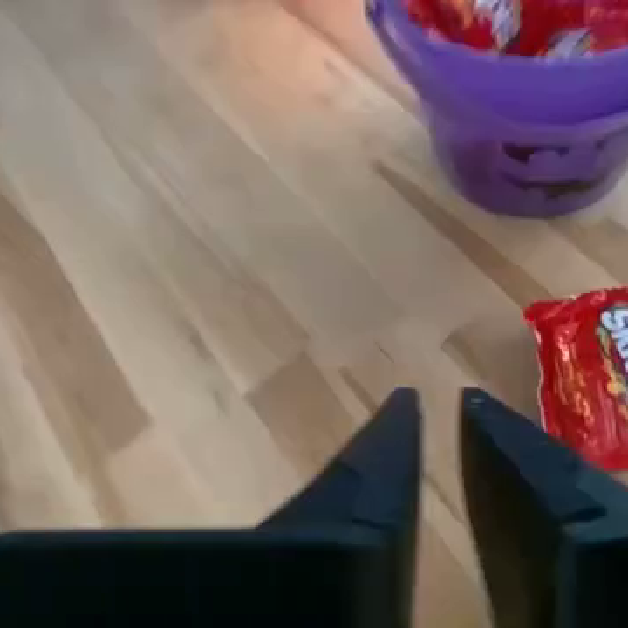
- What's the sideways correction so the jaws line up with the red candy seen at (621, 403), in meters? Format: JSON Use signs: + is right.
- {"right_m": 0.088}
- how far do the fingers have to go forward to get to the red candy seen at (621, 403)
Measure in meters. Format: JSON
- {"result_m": 0.118}
